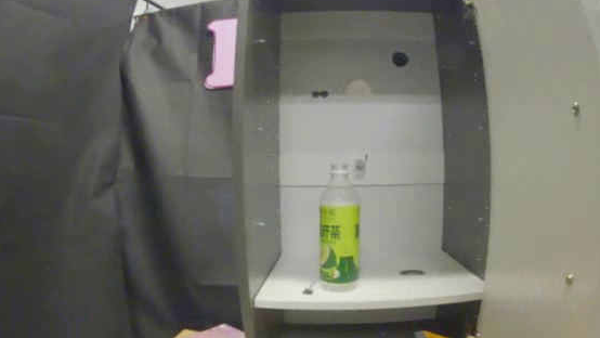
Give me the range from the camera to point (517,260). Answer in inches.
14.9 in
Along the viewing direction, how far away is point (164,124)? Answer in inches.
46.2 in
I'm wondering how far point (118,161) is from point (517,260). Answer in inches.
48.8 in
Compute the depth of point (368,328) in camera coordinates. Answer in inches.
29.3 in
Tell me the distance from the viewpoint to point (100,116). Answer in inches.
43.4 in
